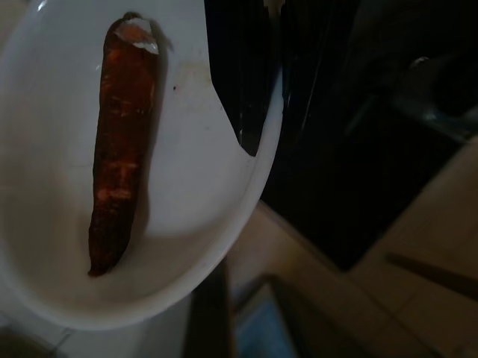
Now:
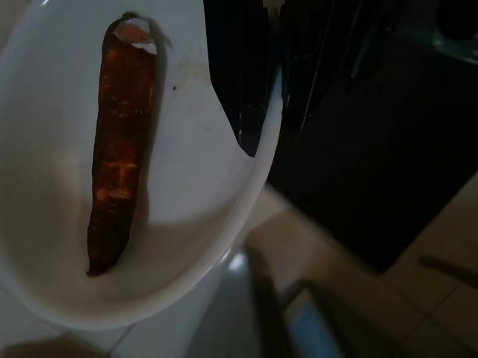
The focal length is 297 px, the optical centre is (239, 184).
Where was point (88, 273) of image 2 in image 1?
moved
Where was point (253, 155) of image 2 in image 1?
on the gripper
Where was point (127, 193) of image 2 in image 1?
moved
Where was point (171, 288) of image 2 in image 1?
on the gripper
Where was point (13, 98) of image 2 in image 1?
out of view
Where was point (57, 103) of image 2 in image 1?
out of view
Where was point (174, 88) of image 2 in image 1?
moved
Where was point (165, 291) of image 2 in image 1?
on the gripper
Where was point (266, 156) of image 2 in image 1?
moved
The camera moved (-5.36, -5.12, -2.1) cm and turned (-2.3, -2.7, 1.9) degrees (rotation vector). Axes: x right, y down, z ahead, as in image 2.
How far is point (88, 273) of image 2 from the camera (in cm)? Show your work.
Same point in image 1: it moved, so can't triangulate
Estimated depth ≈ 13.7 cm
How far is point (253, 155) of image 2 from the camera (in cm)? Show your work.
Same point in image 1: it moves with the camera, so can't triangulate
Estimated depth ≈ 9.1 cm
